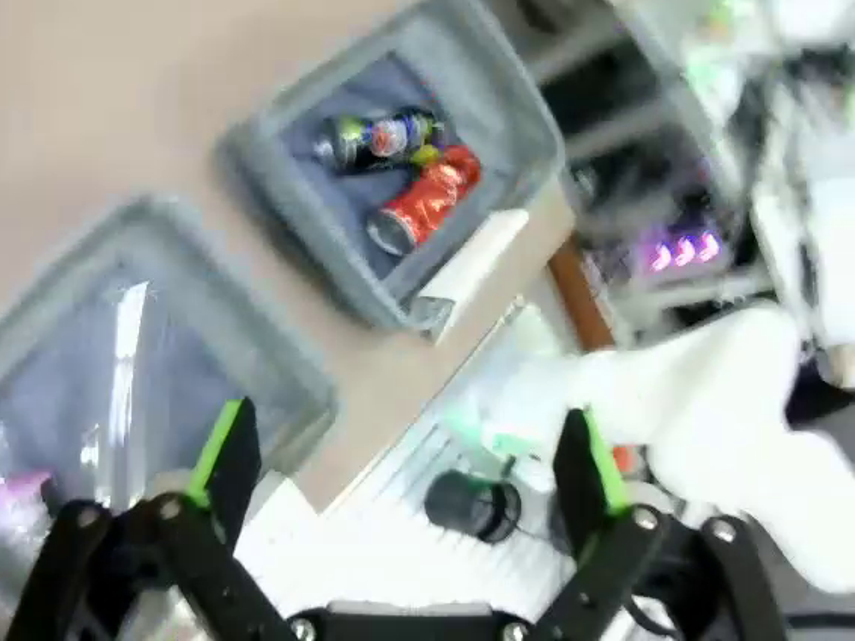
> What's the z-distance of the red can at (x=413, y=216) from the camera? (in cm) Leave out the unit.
49.1
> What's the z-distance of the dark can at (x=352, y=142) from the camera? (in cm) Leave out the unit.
46.8
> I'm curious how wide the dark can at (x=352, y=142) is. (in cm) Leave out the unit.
4.4
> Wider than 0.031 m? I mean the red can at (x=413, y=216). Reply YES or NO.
YES
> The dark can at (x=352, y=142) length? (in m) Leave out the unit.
0.125
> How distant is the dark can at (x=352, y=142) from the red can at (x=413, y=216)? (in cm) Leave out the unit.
8.6
